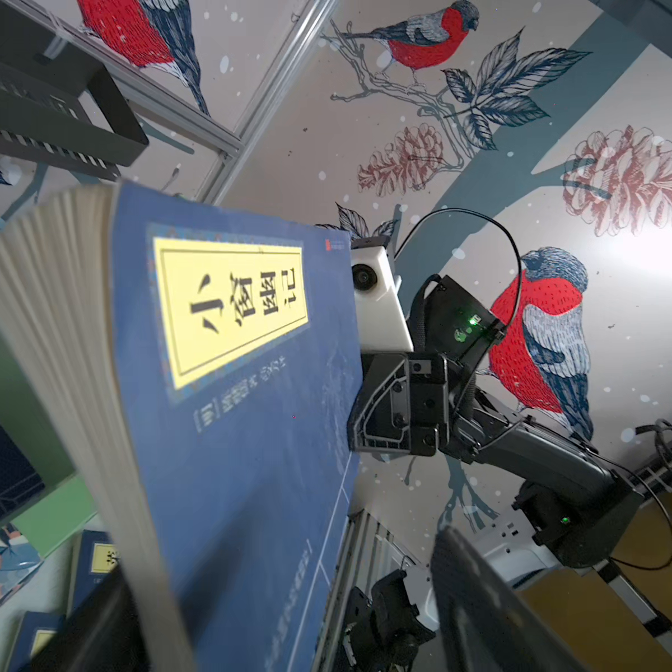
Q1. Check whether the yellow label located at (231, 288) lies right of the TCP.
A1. no

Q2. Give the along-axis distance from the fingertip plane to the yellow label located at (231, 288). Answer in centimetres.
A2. 3.9

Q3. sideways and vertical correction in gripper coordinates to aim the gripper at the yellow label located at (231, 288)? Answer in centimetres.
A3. left 1.8, up 4.9

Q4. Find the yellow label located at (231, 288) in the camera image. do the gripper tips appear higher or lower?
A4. lower

